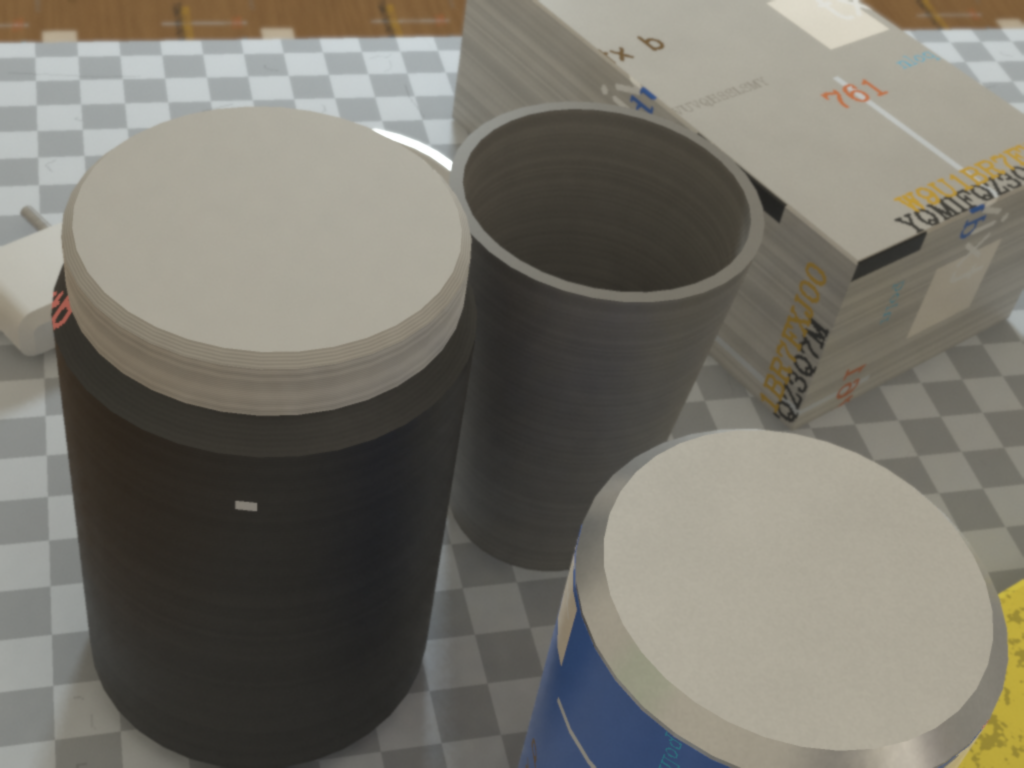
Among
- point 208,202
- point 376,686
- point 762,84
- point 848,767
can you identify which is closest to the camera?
point 848,767

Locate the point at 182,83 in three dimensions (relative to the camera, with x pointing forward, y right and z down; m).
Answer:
(0.507, -0.114, -0.104)

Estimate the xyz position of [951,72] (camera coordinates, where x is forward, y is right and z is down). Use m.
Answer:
(0.454, 0.136, -0.096)

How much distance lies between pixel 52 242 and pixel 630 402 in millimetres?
186

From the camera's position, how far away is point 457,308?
26.4 centimetres

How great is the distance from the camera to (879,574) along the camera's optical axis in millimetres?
248

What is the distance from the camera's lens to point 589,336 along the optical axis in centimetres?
30.7

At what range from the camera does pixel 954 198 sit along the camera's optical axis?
40.6 cm

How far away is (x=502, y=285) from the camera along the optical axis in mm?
307

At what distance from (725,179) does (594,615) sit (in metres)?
0.135

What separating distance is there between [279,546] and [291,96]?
277 mm

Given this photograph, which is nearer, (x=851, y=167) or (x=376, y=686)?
(x=376, y=686)

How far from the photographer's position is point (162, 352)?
240 mm

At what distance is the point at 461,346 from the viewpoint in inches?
10.73

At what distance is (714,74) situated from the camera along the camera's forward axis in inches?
17.11

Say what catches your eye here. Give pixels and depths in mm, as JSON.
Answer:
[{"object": "cup", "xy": [577, 345], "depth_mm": 310}]

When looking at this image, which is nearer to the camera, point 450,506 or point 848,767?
point 848,767

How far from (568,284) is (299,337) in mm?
75
